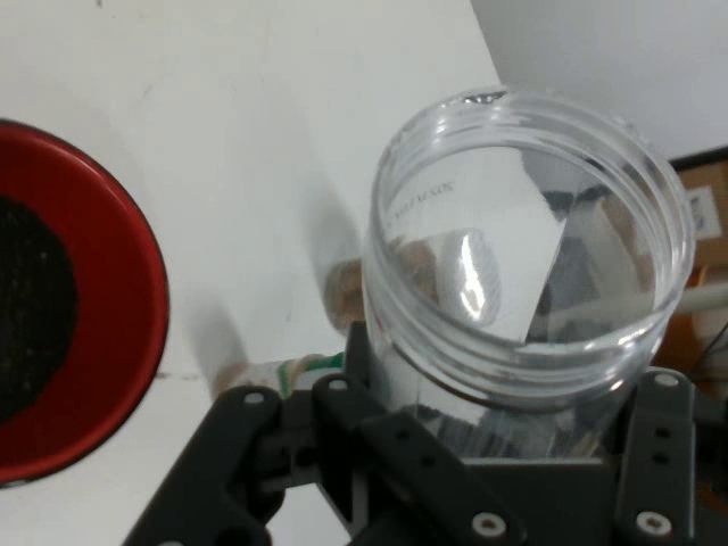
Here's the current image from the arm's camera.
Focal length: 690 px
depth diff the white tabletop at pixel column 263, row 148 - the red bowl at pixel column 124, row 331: 0.157 m
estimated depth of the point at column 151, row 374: 0.337 m
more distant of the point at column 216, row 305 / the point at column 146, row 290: the point at column 216, row 305
